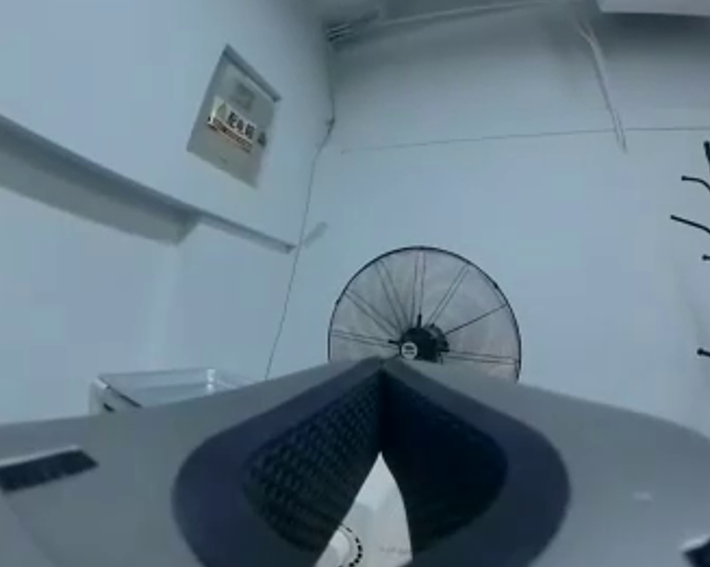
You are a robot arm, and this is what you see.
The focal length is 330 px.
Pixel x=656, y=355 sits 1154 millimetres from the camera.
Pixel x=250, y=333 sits 1688 millimetres from the camera.
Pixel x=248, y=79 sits 1415 millimetres from the camera.
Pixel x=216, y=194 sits 1323 millimetres from the camera.
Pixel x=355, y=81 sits 1962 millimetres from the camera.
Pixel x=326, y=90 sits 2006 millimetres from the camera.
